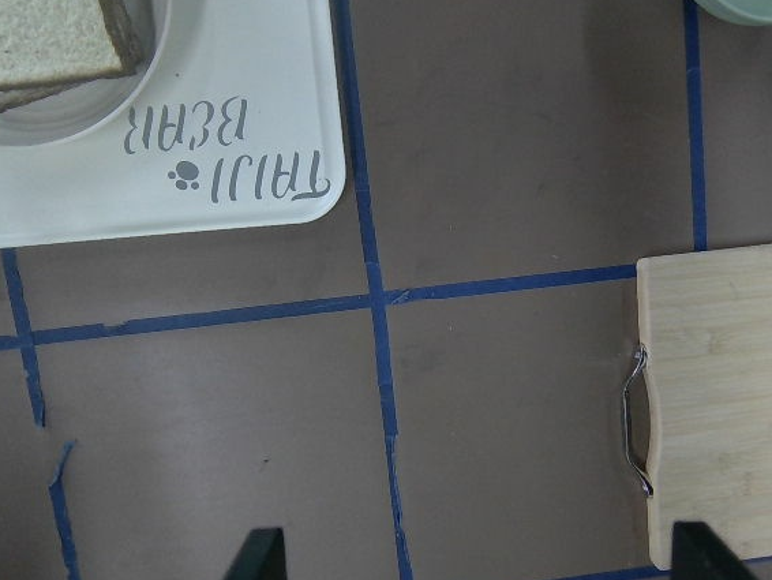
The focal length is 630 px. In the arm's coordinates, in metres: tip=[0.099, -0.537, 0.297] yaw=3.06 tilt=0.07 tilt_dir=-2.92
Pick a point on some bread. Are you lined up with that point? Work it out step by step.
Bread: at (59, 36)
Spot straight below the gripper: (418, 353)
Gap right in the picture ~ -0.210 m
Gap up in the picture ~ 0.205 m
Picture right, in the arm's axes = (cos(yaw), sin(yaw)) = (cos(3.06), sin(3.06)) = (-0.997, 0.082)
Picture up, in the arm's axes = (-sin(yaw), cos(yaw)) = (-0.082, -0.997)
Move = gap right * picture right + gap up * picture up = -0.210 * (-0.997, 0.082) + 0.205 * (-0.082, -0.997) = (0.193, -0.222) m
Goal = tip + move = (0.099, -0.537) + (0.193, -0.222) = (0.292, -0.759) m
Length of the move = sqrt(0.193**2 + (-0.222)**2) = 0.294 m
Lined up (within 0.02 m)? 0.294 >= 0.02, so no
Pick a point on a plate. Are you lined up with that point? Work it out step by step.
Plate: at (56, 119)
Spot straight below the gripper: (418, 353)
Gap right in the picture ~ -0.234 m
Gap up in the picture ~ 0.164 m
Picture right, in the arm's axes = (cos(yaw), sin(yaw)) = (cos(3.06), sin(3.06)) = (-0.997, 0.082)
Picture up, in the arm's axes = (-sin(yaw), cos(yaw)) = (-0.082, -0.997)
Move = gap right * picture right + gap up * picture up = -0.234 * (-0.997, 0.082) + 0.164 * (-0.082, -0.997) = (0.220, -0.183) m
Goal = tip + move = (0.099, -0.537) + (0.220, -0.183) = (0.319, -0.720) m
Length of the move = sqrt(0.220**2 + (-0.183)**2) = 0.286 m
Lined up (within 0.02 m)? 0.286 >= 0.02, so no
